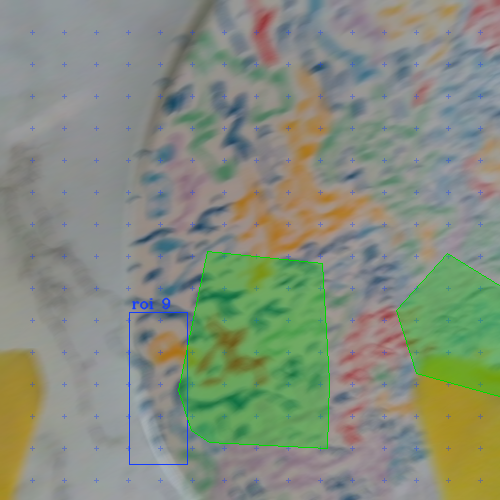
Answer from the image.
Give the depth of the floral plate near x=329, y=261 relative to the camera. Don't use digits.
fifteen centimetres
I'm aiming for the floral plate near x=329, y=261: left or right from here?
right
